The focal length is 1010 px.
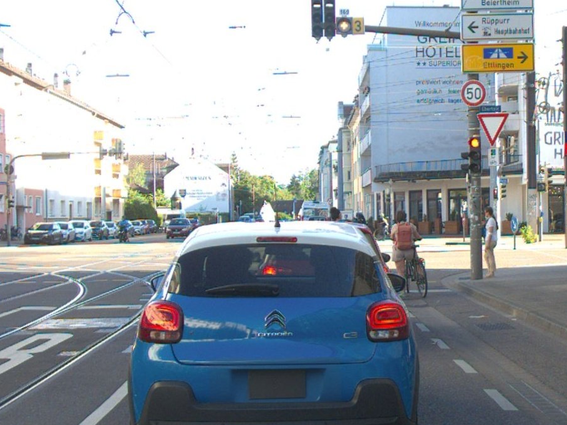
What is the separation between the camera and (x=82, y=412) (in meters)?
8.24

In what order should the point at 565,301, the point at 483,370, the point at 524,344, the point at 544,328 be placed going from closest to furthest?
1. the point at 483,370
2. the point at 524,344
3. the point at 544,328
4. the point at 565,301

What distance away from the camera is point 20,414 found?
821 centimetres

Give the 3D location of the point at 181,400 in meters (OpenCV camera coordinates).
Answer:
(-0.55, 0.97, 5.55)

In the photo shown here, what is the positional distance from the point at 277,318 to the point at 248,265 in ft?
2.97

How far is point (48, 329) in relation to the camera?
14.3 meters

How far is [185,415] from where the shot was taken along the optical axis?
550 centimetres

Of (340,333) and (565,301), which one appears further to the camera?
(565,301)

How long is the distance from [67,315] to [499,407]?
953 cm

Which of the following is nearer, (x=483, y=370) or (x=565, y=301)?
(x=483, y=370)

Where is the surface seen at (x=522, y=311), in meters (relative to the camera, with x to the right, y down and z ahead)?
(3.70, 1.46, 15.34)

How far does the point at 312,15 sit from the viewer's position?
906 inches

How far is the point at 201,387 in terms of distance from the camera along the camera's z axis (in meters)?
5.51

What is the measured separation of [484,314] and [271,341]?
1085 cm

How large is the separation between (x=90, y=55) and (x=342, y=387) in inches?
1911

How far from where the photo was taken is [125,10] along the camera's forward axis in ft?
64.8

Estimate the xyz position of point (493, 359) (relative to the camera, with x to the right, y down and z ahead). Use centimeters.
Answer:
(233, 157, 1104)

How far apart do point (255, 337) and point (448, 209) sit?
65258 mm

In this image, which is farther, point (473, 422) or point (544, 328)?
point (544, 328)

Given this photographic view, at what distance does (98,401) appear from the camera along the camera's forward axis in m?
8.77

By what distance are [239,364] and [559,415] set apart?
3486mm

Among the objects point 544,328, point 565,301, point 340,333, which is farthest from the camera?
point 565,301

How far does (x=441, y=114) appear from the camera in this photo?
241ft
